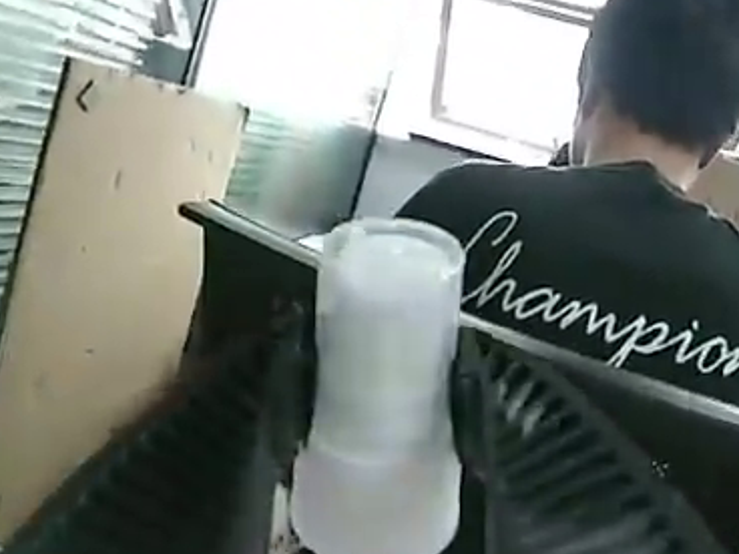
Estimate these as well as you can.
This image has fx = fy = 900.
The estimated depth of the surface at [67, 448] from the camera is 1.27 metres.
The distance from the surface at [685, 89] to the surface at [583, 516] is 0.81 metres.
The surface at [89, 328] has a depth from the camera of 1.24 metres.
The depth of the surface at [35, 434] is 1.20 metres.
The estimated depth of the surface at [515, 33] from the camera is 2.11 metres.
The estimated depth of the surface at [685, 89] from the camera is 0.83 metres.
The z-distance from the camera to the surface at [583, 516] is 0.09 metres.
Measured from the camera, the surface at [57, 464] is 1.26 metres away.
